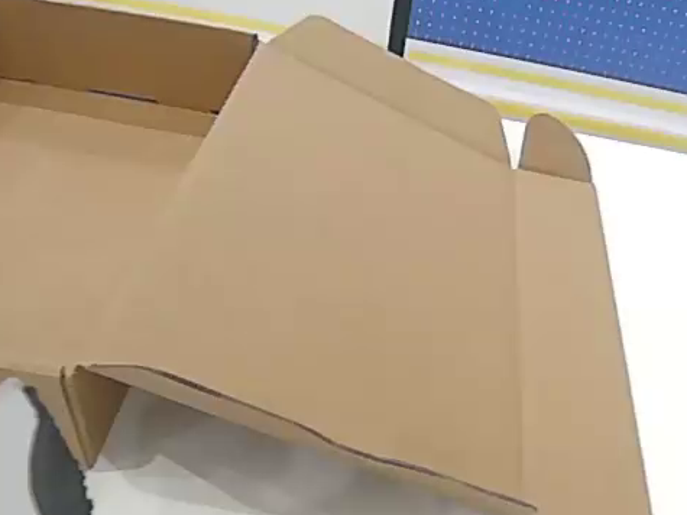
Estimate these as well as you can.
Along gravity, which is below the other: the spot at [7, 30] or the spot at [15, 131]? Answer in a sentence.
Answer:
The one that's lower is the spot at [15, 131].
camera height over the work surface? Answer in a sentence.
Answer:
The lens's height over the work surface is 28.4 cm.
